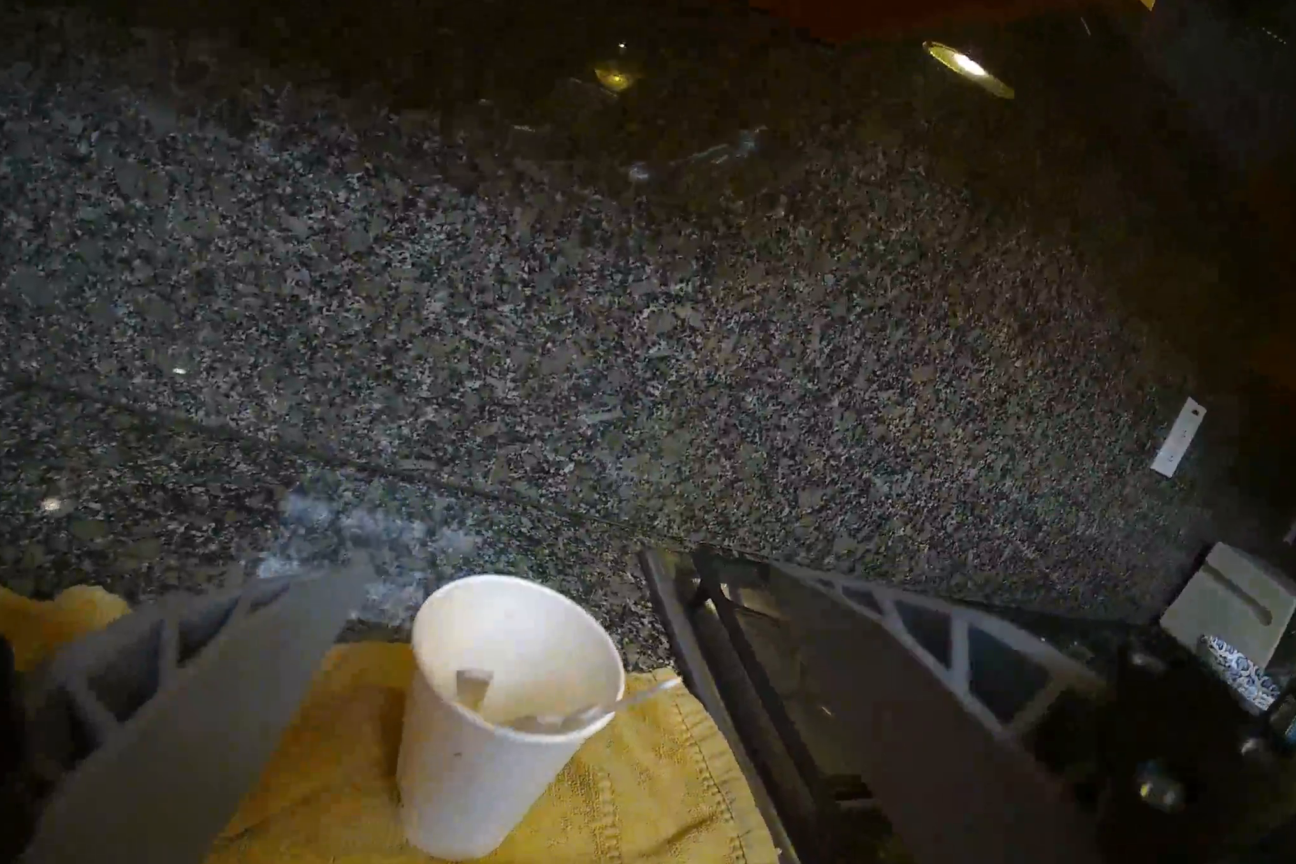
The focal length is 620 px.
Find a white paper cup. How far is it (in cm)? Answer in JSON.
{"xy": [472, 776], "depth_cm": 22.1}
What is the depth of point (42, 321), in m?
0.435
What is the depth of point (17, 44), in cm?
35.2
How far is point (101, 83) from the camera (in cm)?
37.9
